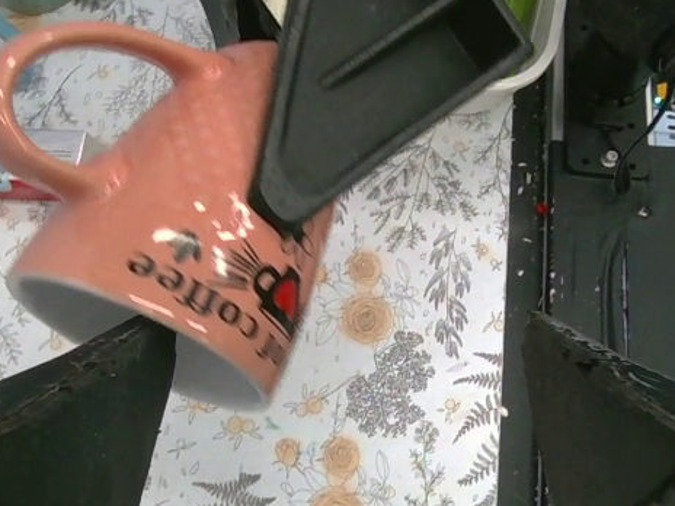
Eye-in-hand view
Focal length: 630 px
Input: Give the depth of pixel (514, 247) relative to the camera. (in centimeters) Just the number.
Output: 51.1
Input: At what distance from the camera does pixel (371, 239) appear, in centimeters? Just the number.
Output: 51.7
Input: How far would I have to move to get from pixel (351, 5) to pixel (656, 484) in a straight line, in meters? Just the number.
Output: 0.124
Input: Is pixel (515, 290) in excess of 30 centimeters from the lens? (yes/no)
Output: yes
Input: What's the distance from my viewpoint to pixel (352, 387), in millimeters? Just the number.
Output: 477
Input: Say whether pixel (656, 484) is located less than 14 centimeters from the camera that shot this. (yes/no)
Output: yes
